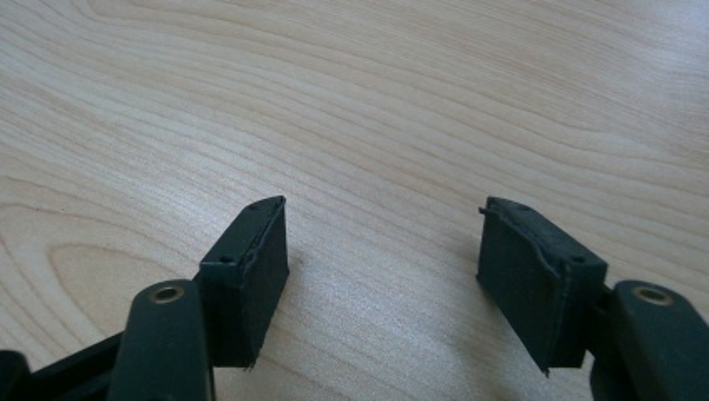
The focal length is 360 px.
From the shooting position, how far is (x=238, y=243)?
71 mm

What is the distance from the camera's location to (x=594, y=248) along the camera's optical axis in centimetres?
11.1

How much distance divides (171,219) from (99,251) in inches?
0.88

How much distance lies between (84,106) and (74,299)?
0.261ft

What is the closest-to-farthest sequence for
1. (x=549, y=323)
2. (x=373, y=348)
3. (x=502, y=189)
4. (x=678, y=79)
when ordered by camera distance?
1. (x=549, y=323)
2. (x=373, y=348)
3. (x=502, y=189)
4. (x=678, y=79)

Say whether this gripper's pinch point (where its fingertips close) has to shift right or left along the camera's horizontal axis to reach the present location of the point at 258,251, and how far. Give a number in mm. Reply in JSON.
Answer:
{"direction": "left", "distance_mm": 27}

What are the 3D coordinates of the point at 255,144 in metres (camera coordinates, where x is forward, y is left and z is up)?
(0.131, 0.036, 0.020)

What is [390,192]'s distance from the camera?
0.396ft

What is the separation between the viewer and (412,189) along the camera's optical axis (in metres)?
0.122

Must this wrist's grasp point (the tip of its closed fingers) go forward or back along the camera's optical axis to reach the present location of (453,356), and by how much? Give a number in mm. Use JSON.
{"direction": "back", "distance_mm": 17}

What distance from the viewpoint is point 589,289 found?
6.3 centimetres

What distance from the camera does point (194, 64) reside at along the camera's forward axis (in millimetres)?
153

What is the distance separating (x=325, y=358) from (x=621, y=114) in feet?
0.459

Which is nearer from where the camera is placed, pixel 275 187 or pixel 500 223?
pixel 500 223

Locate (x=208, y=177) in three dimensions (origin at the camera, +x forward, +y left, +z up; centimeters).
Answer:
(12.4, 5.0, 0.8)

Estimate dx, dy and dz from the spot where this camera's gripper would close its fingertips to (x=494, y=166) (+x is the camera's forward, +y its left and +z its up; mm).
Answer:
(14, -40, 18)

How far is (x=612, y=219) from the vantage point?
116mm

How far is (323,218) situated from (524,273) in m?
0.062

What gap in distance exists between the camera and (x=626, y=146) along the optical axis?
0.429ft

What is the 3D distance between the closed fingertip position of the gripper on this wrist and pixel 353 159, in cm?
2.7

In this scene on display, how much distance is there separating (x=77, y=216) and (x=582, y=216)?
0.162 m

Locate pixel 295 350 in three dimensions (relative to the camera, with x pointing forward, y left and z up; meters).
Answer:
(0.096, 0.016, -0.040)

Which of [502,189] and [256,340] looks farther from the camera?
[502,189]

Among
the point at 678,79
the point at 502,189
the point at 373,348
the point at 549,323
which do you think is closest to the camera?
the point at 549,323

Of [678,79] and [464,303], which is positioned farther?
[678,79]

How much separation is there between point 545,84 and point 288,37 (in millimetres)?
112

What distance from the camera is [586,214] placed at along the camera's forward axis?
11.7 cm
